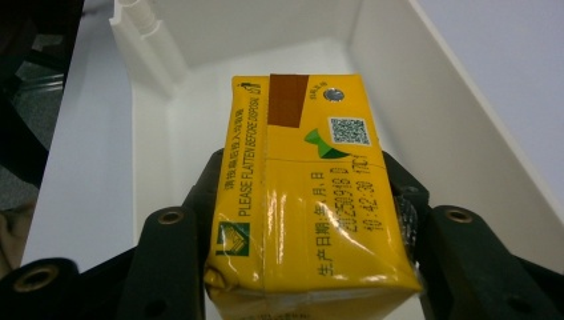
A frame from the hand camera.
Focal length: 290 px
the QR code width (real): 1.0 cm.
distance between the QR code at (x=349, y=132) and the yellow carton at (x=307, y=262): 3.8 cm.
